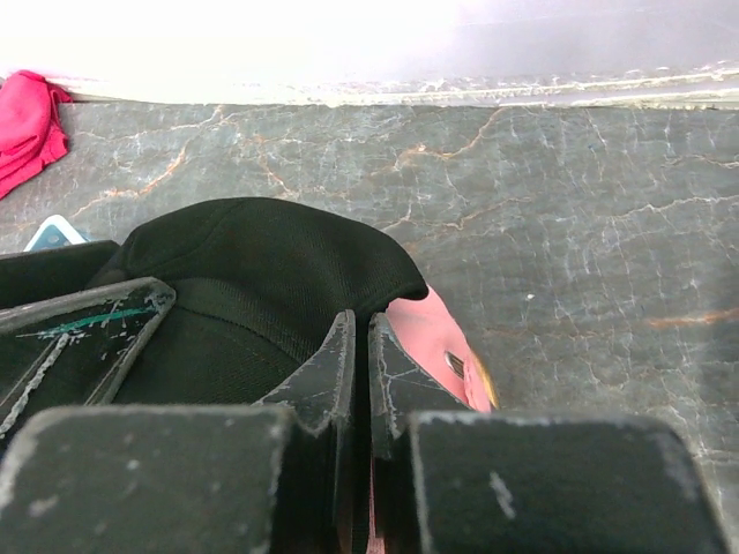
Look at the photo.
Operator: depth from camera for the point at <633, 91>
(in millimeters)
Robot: About 343 mm from the camera.
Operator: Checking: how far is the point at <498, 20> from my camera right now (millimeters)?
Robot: Roughly 306 mm.
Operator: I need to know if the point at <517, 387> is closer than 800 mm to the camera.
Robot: yes
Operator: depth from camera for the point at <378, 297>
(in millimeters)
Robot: The camera is 151 mm from the point at <378, 297>.
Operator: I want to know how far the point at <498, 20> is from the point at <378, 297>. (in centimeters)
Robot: About 25.5 cm.
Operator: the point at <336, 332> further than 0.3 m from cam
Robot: no
